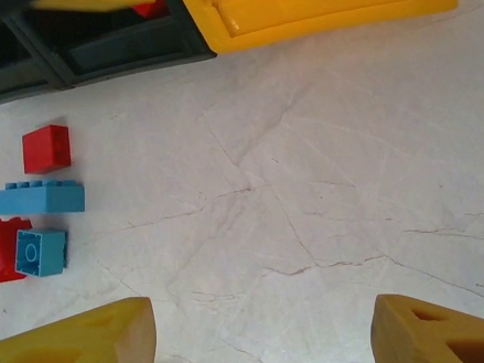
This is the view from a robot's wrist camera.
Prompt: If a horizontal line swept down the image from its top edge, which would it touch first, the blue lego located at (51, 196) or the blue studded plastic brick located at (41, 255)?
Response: the blue lego

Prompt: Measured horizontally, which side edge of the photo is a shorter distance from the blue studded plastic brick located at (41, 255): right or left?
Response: left

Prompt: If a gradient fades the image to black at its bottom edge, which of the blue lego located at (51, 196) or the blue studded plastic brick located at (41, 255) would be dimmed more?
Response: the blue studded plastic brick

